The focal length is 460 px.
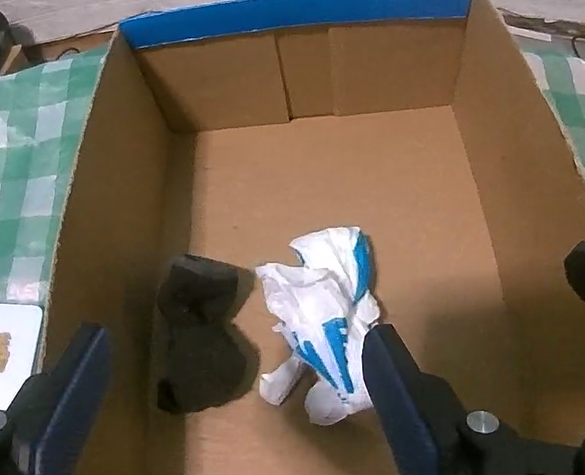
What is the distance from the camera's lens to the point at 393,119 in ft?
1.064

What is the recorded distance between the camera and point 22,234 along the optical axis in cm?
31.3

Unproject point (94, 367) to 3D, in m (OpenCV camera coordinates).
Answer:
(-0.044, 0.030, 0.095)

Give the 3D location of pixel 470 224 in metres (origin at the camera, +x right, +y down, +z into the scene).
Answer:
(0.116, -0.007, 0.284)

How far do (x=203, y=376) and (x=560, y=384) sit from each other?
18.1cm

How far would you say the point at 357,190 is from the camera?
11.94 inches

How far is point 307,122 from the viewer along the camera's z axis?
33.0 cm

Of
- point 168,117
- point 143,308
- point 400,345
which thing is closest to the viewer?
point 400,345

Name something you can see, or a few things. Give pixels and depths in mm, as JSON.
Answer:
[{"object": "black cloth", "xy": [200, 349], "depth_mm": 226}, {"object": "open cardboard box", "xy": [522, 192], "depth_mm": 227}, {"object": "crumpled white-and-blue cloth", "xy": [328, 327], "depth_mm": 213}]

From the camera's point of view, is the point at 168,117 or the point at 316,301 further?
the point at 168,117

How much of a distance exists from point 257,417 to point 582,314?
0.572ft

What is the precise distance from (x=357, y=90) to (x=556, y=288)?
0.188 meters

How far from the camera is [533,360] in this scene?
0.220m

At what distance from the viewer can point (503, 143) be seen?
242mm

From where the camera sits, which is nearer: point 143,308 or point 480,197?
point 143,308

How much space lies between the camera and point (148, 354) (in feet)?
0.836

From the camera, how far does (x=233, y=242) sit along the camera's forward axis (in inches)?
11.53

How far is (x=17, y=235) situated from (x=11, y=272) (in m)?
0.032
